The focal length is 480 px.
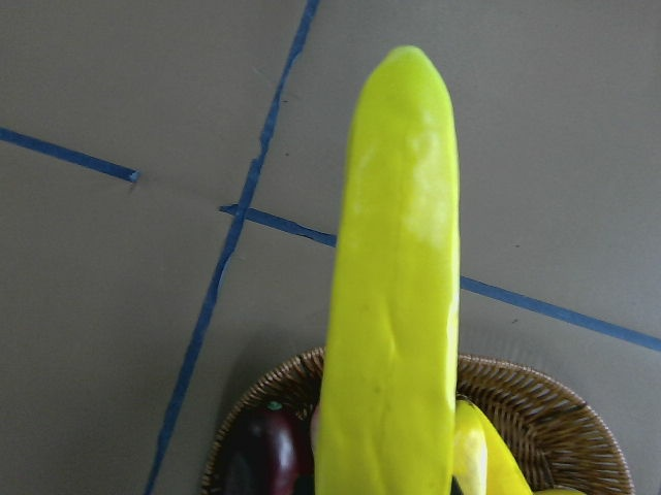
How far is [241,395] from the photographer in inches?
15.08

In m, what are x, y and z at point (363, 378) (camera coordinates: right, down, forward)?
(0.007, 0.030, 0.107)

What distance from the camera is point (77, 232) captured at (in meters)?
0.389

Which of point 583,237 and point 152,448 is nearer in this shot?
point 152,448

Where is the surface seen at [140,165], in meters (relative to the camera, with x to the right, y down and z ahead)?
(-0.158, -0.067, 0.395)

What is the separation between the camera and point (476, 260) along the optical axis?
39.9 cm

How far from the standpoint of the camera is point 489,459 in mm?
302

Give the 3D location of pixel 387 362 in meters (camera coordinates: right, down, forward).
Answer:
(0.012, 0.026, 0.106)

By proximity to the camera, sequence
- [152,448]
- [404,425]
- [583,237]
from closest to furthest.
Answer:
1. [404,425]
2. [152,448]
3. [583,237]

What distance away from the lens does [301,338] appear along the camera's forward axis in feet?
1.275

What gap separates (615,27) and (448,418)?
1.478 ft

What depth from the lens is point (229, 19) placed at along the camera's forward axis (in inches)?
16.04

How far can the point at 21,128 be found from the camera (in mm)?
394

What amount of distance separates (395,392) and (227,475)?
0.870 ft

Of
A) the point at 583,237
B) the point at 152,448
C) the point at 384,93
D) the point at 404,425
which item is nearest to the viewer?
the point at 404,425

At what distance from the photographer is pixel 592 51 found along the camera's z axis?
0.418 m

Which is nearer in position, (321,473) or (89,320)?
(321,473)

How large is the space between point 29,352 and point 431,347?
0.385 metres

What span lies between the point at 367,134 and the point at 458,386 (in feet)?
0.994

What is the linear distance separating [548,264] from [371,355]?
13.44 inches

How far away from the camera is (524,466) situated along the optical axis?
0.382 meters

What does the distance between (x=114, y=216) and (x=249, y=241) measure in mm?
112
